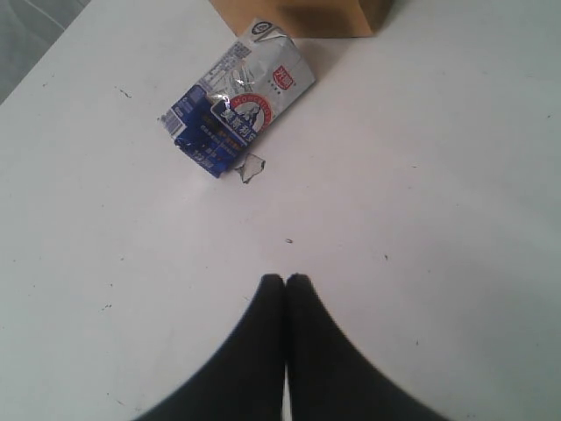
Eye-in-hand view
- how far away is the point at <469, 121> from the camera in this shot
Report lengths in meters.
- ~0.221 meters
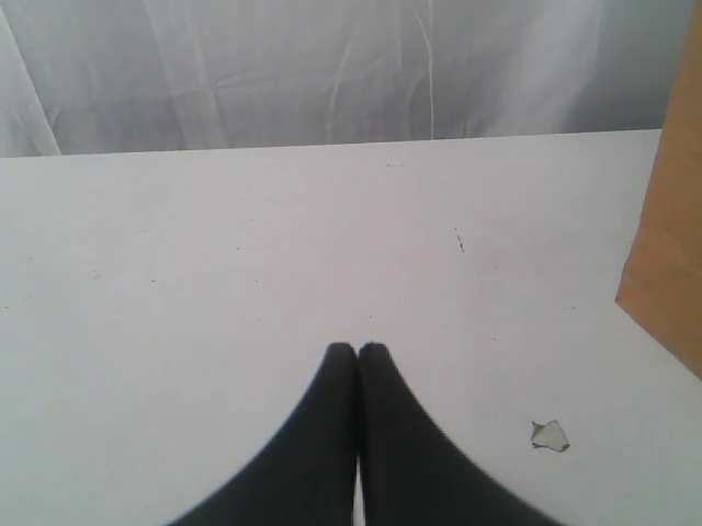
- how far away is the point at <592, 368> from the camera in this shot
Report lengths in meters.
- ~0.361 meters
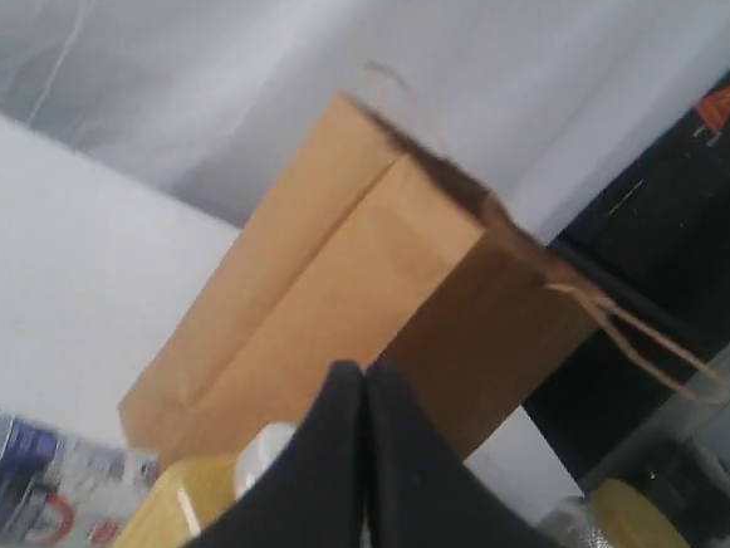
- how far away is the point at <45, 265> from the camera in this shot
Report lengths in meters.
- ~0.527 meters
